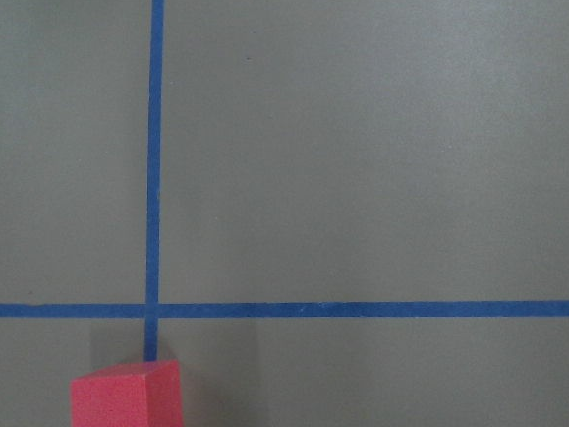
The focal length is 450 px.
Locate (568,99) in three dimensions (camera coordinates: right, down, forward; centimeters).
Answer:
(19.0, -7.6, 29.8)

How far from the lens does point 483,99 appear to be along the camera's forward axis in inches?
12.13

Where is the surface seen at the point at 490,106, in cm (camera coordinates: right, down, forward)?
(14.1, -7.3, 30.7)

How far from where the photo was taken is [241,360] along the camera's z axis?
1.033 feet

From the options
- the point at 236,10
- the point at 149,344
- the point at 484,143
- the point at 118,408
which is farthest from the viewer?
the point at 236,10

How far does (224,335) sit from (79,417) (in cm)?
10.0

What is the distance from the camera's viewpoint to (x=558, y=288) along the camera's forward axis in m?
0.284

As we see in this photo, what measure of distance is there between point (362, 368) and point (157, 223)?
7.01 inches

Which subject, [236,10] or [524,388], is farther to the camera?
[236,10]

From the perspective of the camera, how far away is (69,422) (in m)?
0.332

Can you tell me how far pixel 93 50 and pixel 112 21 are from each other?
0.028 m

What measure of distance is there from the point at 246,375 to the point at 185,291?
0.073m

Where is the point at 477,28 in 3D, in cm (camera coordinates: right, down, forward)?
(13.6, -13.1, 31.5)

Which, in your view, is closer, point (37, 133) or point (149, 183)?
point (149, 183)

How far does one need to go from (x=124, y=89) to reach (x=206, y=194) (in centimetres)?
11.1

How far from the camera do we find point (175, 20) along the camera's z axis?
1.179 feet

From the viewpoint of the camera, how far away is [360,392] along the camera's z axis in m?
0.298

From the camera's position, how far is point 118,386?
10.83 inches

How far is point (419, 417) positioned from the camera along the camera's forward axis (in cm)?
29.0

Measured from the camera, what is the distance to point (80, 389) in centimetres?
27.9

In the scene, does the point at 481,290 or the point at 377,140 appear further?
the point at 377,140

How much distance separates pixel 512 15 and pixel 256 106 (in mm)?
192

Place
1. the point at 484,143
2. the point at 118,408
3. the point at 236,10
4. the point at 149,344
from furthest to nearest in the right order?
the point at 236,10, the point at 149,344, the point at 484,143, the point at 118,408
